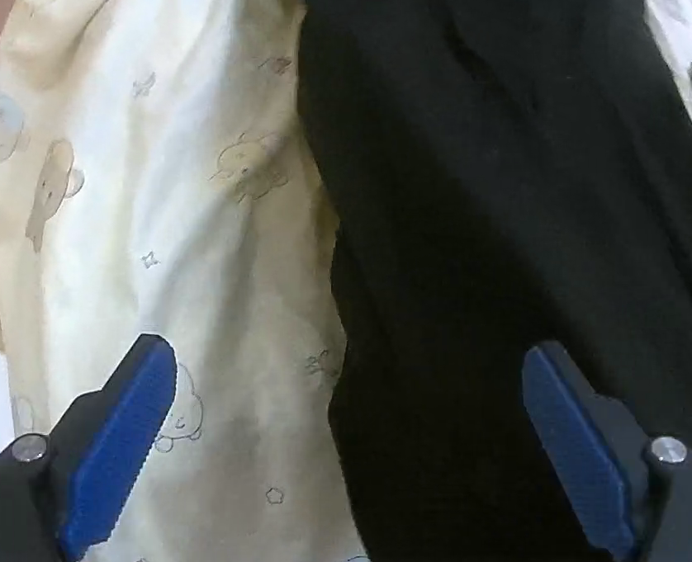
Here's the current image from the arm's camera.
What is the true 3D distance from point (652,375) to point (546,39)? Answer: 0.331 m
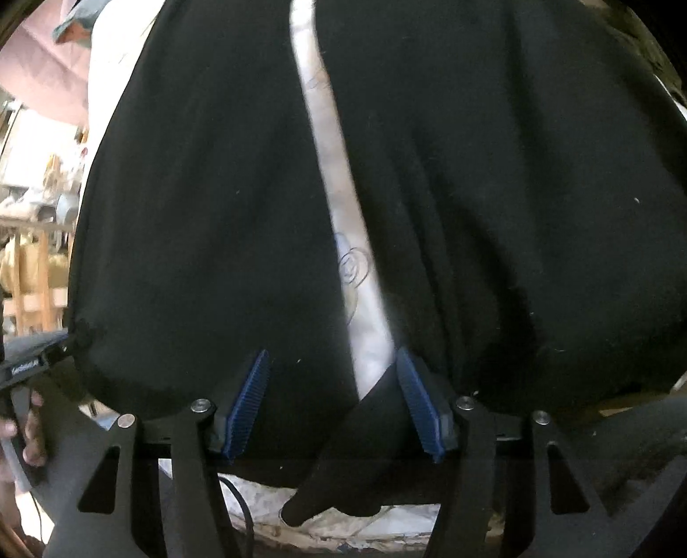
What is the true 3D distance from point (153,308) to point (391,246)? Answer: 0.160 m
